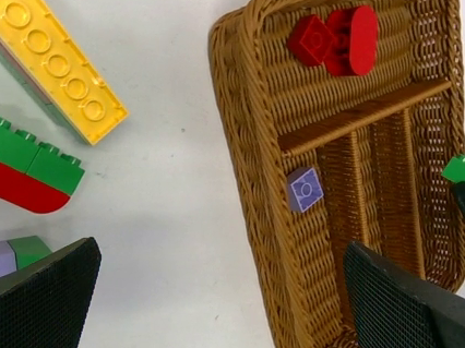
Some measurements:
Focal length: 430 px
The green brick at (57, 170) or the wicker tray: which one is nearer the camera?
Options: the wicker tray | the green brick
the green brick
